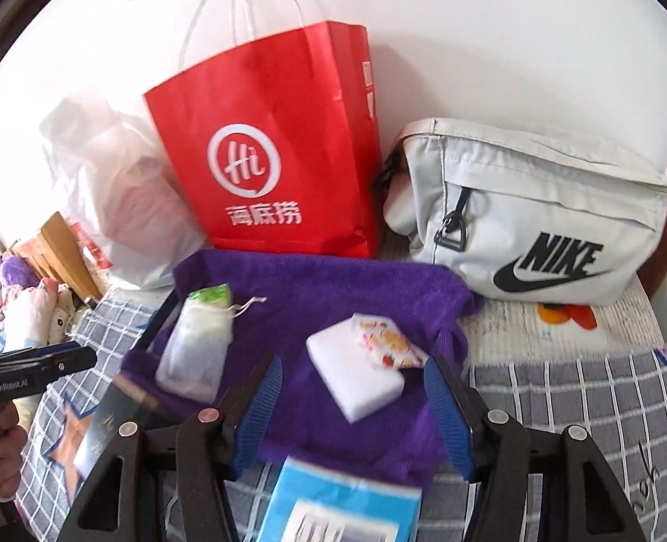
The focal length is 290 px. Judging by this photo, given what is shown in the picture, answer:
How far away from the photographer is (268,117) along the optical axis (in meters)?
0.23

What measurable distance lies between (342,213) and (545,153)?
0.677ft

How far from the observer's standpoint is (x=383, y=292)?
0.984ft

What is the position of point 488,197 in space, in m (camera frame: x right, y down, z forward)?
(0.136, -0.067, 0.224)

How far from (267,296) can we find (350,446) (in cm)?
19.7

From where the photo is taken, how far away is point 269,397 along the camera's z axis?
96 millimetres

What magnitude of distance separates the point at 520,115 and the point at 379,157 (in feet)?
0.62

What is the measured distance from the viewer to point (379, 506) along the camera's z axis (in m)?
0.12

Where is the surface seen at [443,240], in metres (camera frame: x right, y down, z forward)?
(0.105, -0.030, 0.262)

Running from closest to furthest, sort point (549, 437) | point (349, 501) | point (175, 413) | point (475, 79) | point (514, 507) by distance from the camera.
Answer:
point (514, 507), point (549, 437), point (349, 501), point (175, 413), point (475, 79)

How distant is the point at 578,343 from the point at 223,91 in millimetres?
433

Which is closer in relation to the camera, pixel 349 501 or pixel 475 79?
pixel 349 501

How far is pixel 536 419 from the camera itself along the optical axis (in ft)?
0.58

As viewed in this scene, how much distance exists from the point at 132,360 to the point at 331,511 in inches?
10.68

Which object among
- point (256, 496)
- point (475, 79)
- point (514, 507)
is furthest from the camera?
point (475, 79)

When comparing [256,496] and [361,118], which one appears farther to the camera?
[361,118]

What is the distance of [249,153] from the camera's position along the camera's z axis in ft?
0.85

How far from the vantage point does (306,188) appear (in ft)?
0.90

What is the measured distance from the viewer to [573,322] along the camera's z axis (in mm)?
233

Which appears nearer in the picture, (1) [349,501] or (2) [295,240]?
(1) [349,501]

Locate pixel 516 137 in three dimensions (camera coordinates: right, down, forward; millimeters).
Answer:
(157, -120, 196)

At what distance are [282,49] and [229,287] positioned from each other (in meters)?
0.27

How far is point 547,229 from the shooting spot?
20.7 centimetres
